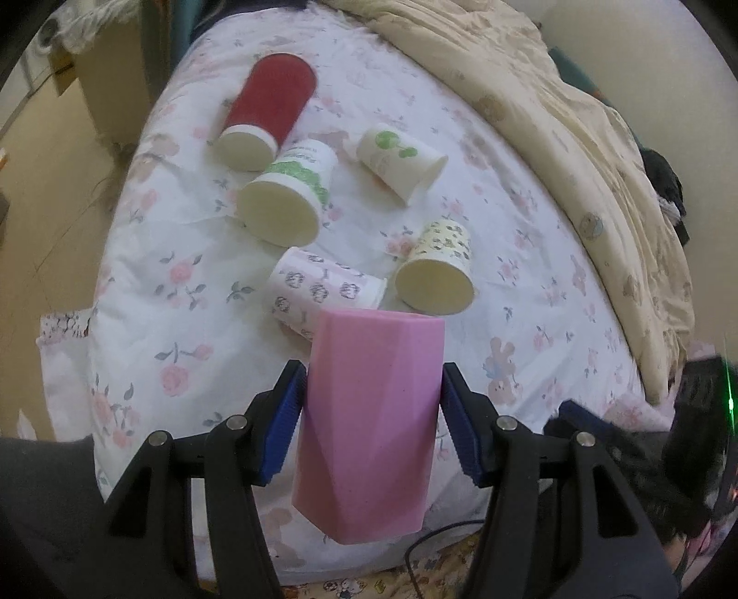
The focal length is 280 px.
| the spot at (243,457) depth value | 64 mm. |
| the spot at (552,378) depth value | 296 mm. |
| the spot at (256,454) depth value | 65 mm. |
| the spot at (525,150) depth value | 416 mm. |
| the spot at (263,332) depth value | 203 mm. |
| the spot at (271,429) depth value | 74 mm. |
| range to the spot at (547,305) | 339 mm. |
